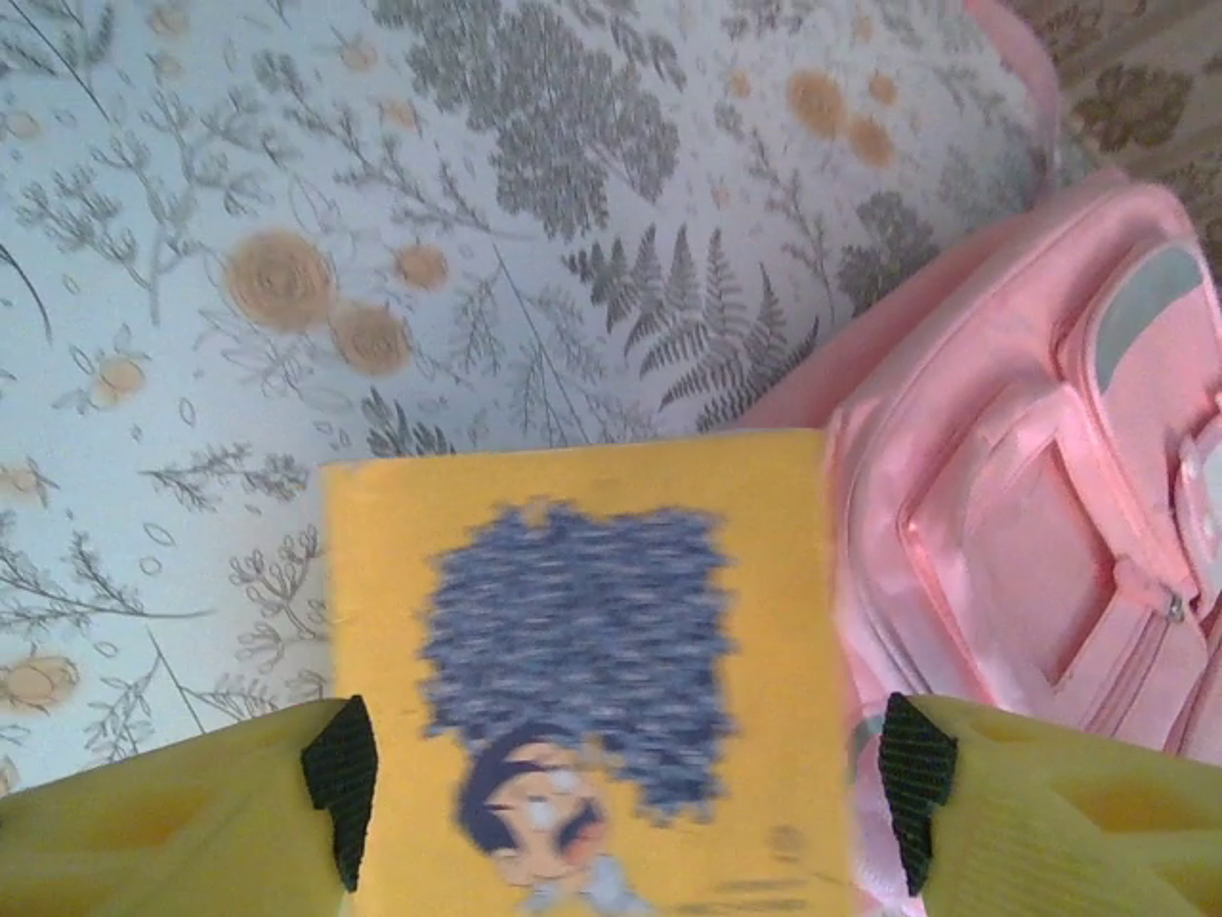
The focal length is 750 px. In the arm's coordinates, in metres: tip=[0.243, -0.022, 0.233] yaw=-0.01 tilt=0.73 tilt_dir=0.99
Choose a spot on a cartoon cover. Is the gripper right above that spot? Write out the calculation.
Cartoon cover: pixel (583, 648)
Where the gripper would land: (423, 642)
Gap right in the image ≈ 0.038 m
Gap up in the image ≈ -0.002 m
Image right, in the arm's axes = (cos(yaw), sin(yaw)) = (cos(-0.01), sin(-0.01)) = (1.000, -0.010)
Image up, in the arm's axes = (-sin(yaw), cos(yaw)) = (0.010, 1.000)
Move = gap right × image right + gap up × image up = 0.038 × (1.000, -0.010) + (-0.002) × (0.010, 1.000) = (0.038, -0.002) m
Target = tip + move = (0.243, -0.022) + (0.038, -0.002) = (0.281, -0.024) m
Length of the move = √(0.038² + (-0.002)²) = 0.038 m
Lined up (within 0.02 m)? 0.038 ≥ 0.02, so no
